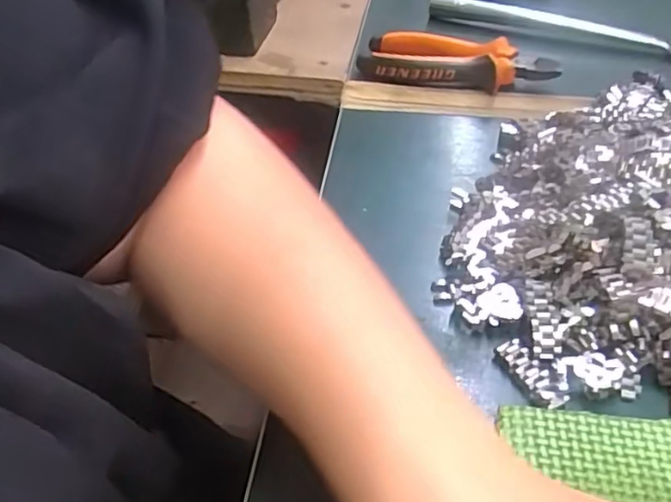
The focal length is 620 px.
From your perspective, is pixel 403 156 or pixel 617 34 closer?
pixel 403 156

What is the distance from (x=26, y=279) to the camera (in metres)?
0.186

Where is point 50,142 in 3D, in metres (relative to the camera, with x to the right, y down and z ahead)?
(-0.090, -0.035, 0.201)

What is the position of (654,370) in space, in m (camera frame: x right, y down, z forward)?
(0.146, 0.055, 0.274)

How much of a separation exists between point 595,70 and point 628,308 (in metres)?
0.345

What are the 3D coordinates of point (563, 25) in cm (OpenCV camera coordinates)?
(20.1, -20.0, 52.6)

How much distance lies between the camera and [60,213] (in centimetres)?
20.3

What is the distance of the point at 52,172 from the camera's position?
20.1 centimetres

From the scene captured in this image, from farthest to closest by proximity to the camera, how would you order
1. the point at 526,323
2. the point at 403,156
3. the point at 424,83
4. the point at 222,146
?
the point at 424,83 > the point at 403,156 > the point at 526,323 > the point at 222,146

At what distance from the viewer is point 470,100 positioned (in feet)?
1.491

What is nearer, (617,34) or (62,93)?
(62,93)

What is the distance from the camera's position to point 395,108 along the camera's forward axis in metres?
0.460

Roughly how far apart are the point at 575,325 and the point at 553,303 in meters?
0.014

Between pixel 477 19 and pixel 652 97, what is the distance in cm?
19.3

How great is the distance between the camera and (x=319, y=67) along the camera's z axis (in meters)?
0.522

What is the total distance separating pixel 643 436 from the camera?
0.248 metres

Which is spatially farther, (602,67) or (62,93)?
(602,67)

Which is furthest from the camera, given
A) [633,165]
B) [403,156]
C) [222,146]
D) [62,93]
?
[403,156]

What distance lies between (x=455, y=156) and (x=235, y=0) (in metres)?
0.235

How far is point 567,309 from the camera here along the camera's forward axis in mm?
283

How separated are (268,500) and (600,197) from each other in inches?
8.44

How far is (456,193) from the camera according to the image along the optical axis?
1.182 feet

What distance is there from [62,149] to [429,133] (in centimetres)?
27.4
